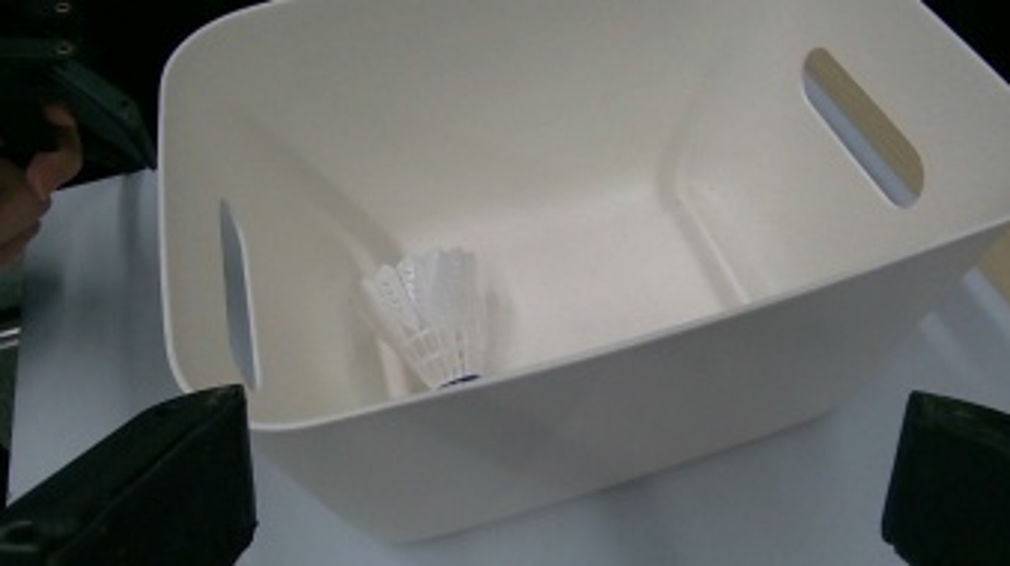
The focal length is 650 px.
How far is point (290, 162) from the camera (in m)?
0.295
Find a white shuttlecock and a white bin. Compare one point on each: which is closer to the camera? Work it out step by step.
White shuttlecock: pixel (421, 290), depth ≈ 29.1 cm
White bin: pixel (725, 174), depth ≈ 34.7 cm
Compare the depths: 29.1 < 34.7
Answer: white shuttlecock
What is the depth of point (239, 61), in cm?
25.2
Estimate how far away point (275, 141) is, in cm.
28.3
